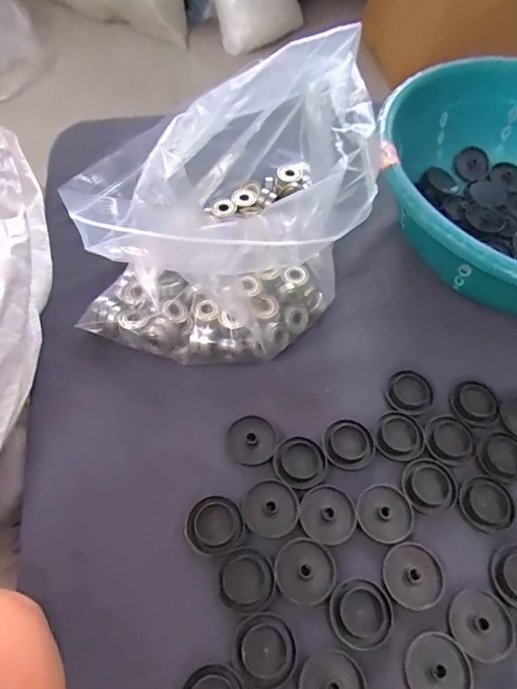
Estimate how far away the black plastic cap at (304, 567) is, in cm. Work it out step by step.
Opposite edges: (304, 538), (304, 606)
Actual span ≈ 3.7 cm
Apparent span = 606 - 538 = 68 px
Focal length ≈ 470 px
Depth = focal length · actual span / apparent span = 470 · 3.7 / 68 = 25.6 cm
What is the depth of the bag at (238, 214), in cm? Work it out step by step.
Opposite edges: (79, 322), (377, 141)
Actual span ≈ 23.2 cm
Apparent span = √((377 - 79)² + (322 - 141)²) = 349 px
Depth = focal length · actual span / apparent span = 470 · 23.2 / 349 = 31.2 cm
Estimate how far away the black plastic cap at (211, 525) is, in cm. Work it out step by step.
Opposite edges: (184, 528), (245, 528)
Actual span ≈ 3.5 cm
Apparent span = 245 - 184 = 61 px
Depth = focal length · actual span / apparent span = 470 · 3.5 / 61 = 27.0 cm
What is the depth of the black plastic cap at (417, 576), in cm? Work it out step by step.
Opposite edges: (413, 542), (413, 610)
Actual span ≈ 3.8 cm
Apparent span = 610 - 542 = 68 px
Depth = focal length · actual span / apparent span = 470 · 3.8 / 68 = 26.3 cm
